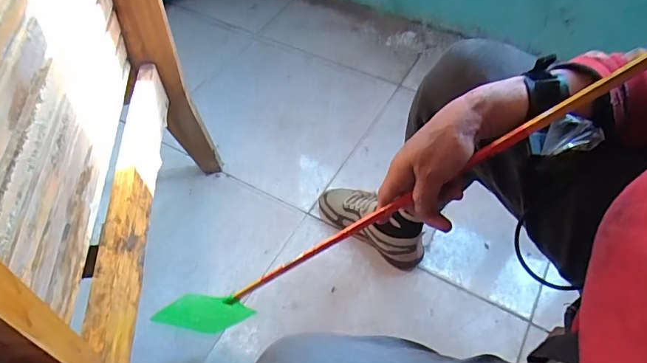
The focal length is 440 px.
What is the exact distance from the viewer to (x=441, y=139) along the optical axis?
42.3cm

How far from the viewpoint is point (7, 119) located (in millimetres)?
389

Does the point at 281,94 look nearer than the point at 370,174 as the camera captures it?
No

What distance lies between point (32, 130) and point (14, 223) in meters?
0.097

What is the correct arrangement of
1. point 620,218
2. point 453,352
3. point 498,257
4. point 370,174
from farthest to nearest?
1. point 370,174
2. point 498,257
3. point 453,352
4. point 620,218

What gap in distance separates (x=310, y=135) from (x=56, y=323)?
82.3 cm

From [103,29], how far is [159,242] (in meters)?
0.467

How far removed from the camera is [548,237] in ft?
1.662

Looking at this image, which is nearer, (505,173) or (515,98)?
(515,98)

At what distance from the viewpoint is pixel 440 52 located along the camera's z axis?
1.389m

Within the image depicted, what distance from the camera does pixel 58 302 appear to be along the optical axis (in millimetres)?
472

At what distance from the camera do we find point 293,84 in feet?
4.072

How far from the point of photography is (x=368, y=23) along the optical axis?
1372 mm

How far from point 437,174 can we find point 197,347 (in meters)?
0.578

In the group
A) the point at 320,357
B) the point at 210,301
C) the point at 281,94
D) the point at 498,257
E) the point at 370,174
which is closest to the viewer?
the point at 320,357

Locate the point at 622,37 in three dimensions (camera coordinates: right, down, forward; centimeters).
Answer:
(75.1, -36.1, 113.3)

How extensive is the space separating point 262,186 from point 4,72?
0.658m

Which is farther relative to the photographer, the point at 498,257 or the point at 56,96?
the point at 498,257

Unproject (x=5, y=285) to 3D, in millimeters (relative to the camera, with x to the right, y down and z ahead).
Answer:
(-226, 74, 304)

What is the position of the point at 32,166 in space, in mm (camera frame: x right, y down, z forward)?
(-287, -15, 427)

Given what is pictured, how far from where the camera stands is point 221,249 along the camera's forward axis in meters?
0.894

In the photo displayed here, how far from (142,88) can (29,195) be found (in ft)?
1.172

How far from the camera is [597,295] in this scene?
11.61 inches
